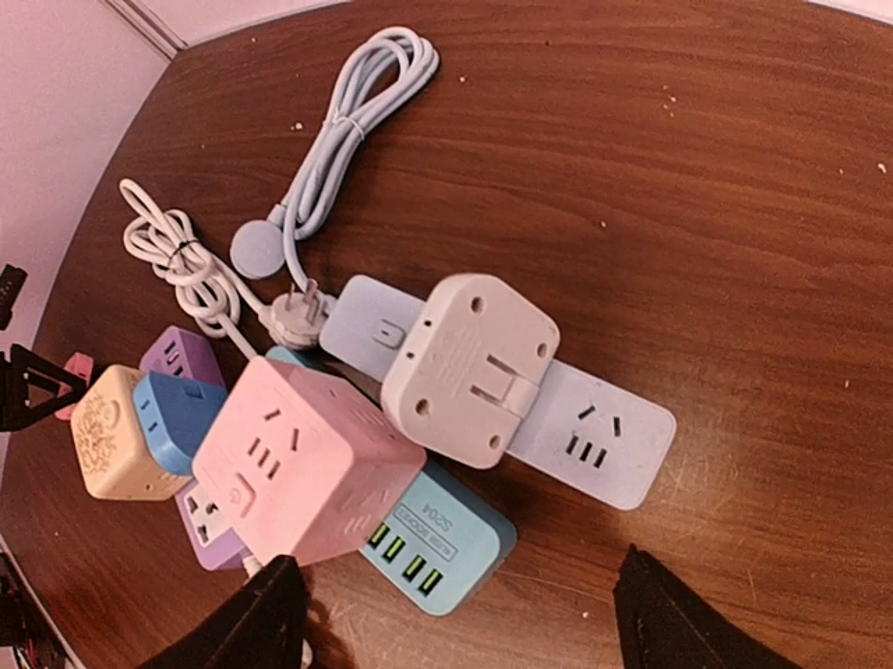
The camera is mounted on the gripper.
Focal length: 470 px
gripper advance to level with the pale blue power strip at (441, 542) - 70 millimetres
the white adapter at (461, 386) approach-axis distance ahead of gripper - 81 millimetres
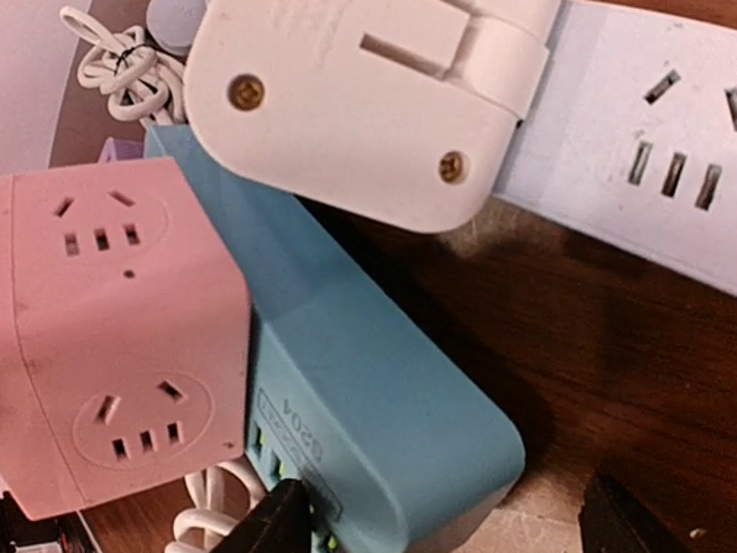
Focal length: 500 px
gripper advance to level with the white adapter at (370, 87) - 15 millimetres
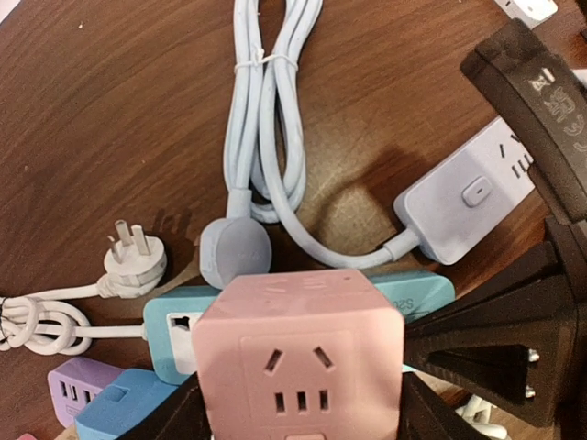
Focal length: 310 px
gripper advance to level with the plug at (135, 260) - 62 millimetres
